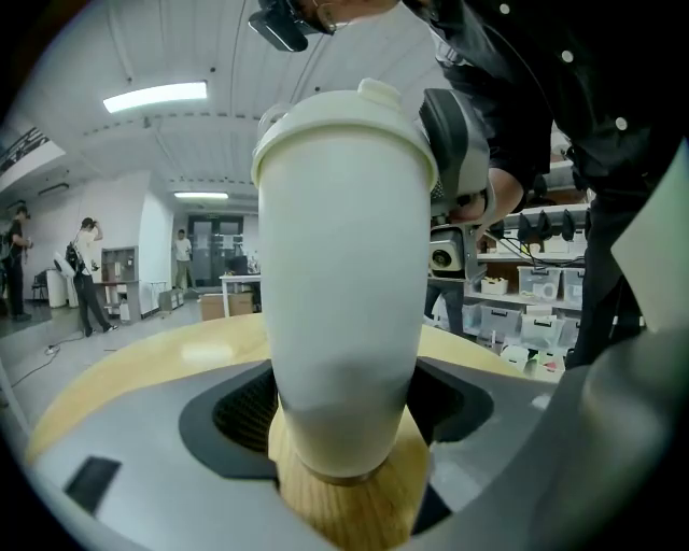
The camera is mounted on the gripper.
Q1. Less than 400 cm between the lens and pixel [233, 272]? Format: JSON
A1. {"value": true}

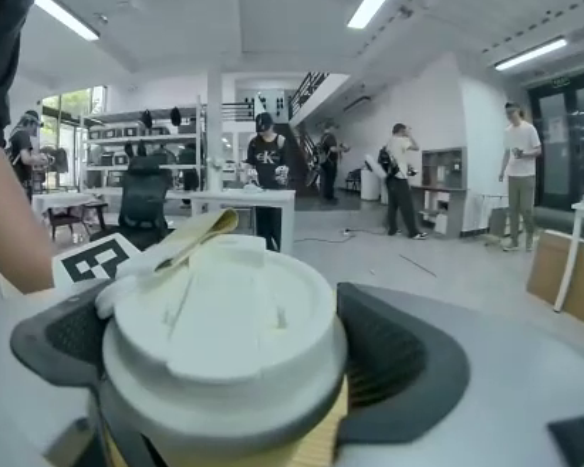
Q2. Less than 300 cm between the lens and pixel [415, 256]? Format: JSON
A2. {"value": true}

